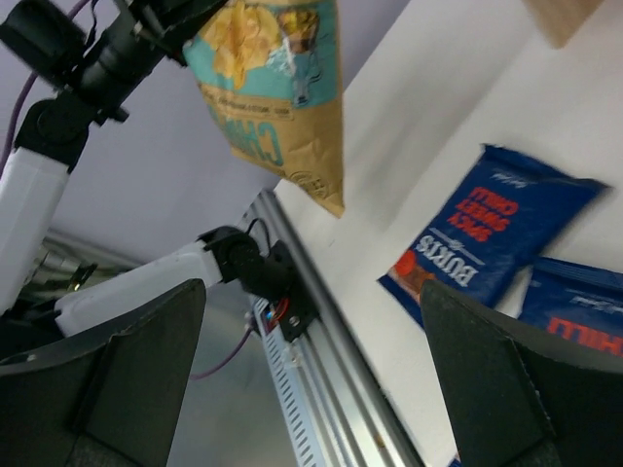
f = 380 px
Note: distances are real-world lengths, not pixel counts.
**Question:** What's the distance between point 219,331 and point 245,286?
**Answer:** Straight-line distance, point 219,331 to point 245,286: 0.219 meters.

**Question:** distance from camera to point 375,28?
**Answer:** Measured from the camera, point 375,28 is 0.751 meters away.

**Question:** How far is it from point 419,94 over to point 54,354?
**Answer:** The distance of point 419,94 from point 54,354 is about 0.584 meters.

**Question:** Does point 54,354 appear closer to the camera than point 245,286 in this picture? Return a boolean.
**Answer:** True

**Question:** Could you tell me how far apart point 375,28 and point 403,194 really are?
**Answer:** Point 403,194 lies at a distance from point 375,28 of about 0.435 meters.

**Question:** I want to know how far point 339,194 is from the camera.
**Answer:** The camera sees point 339,194 at a depth of 0.431 meters.

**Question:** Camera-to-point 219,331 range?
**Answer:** The distance between the camera and point 219,331 comes out to 0.734 meters.

